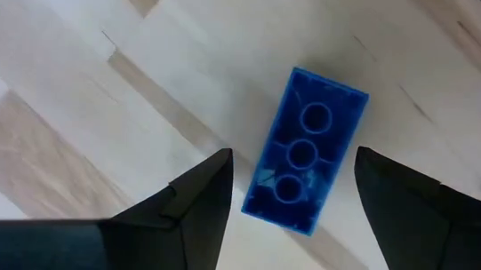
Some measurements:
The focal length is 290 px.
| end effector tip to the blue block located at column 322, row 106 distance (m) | 0.026 |
